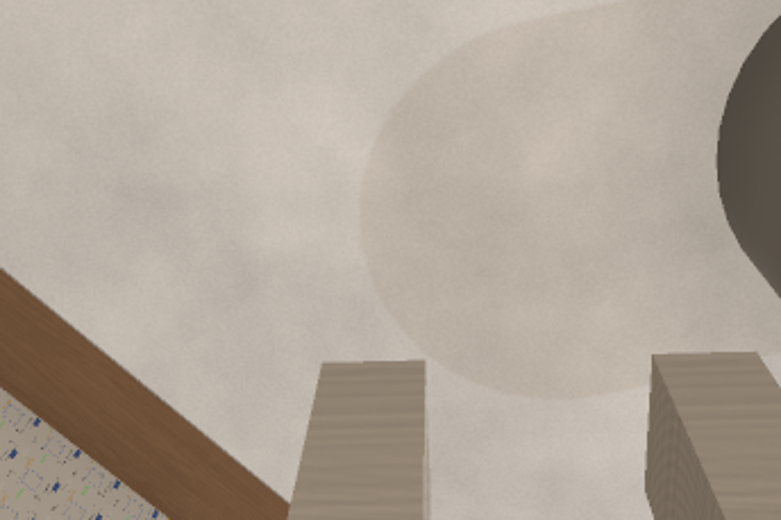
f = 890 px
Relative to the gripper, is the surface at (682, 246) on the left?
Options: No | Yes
No
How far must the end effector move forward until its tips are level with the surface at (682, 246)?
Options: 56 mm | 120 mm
120 mm
